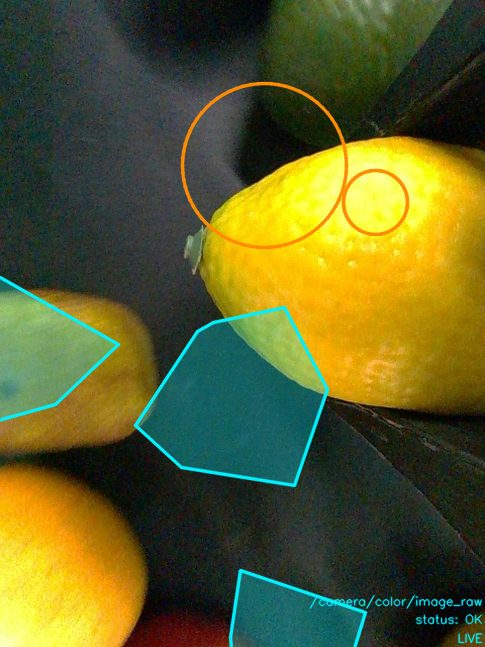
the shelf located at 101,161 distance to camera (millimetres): 158
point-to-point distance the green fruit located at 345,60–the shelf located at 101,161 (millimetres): 98
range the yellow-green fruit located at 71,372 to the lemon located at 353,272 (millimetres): 97
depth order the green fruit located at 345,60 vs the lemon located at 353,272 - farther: green fruit
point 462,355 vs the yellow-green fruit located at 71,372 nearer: point 462,355
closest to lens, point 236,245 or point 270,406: point 236,245
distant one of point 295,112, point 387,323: point 295,112
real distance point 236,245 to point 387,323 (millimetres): 31
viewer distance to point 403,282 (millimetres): 63
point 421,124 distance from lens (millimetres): 72
